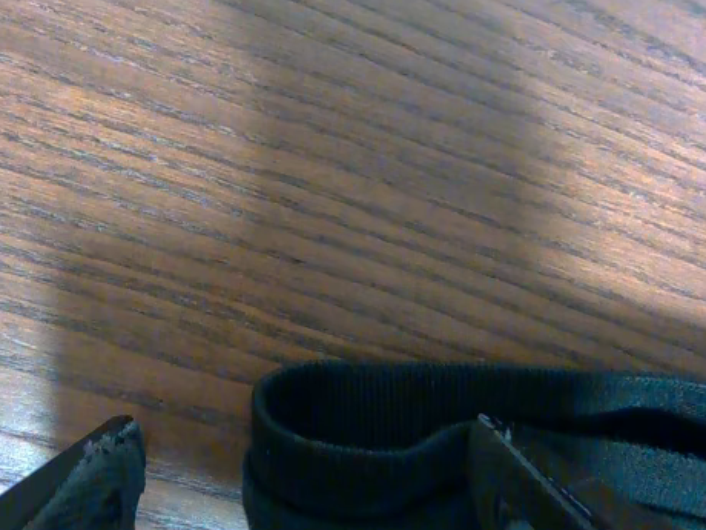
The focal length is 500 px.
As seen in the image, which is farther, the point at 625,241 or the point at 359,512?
the point at 625,241

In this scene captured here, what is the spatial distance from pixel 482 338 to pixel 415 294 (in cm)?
1.9

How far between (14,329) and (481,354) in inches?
3.80

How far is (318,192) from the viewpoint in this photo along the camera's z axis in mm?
106

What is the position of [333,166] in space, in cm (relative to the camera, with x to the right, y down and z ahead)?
(-0.4, -2.1, 10.7)

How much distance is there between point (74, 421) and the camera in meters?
0.092

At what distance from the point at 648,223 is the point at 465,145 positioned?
5.0 cm

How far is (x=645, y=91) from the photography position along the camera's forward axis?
0.418 feet

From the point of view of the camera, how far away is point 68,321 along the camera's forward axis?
9.2cm

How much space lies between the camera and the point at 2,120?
0.296 ft

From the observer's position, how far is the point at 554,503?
6.9cm

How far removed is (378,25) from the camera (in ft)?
0.363

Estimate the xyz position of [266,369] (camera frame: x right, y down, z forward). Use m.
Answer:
(-0.018, 0.022, 0.102)

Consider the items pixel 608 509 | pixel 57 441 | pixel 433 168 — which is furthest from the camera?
pixel 433 168

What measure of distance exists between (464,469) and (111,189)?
9.1 centimetres

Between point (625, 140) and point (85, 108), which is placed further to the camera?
point (625, 140)

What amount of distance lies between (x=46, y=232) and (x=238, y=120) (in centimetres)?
4.4

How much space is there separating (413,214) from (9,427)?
9.2cm

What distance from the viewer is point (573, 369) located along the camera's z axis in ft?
0.392

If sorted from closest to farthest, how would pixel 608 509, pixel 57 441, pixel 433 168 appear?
pixel 608 509 < pixel 57 441 < pixel 433 168

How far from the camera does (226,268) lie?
0.329ft

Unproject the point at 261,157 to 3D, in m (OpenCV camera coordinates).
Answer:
(-0.019, -0.022, 0.103)

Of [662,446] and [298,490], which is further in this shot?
[662,446]
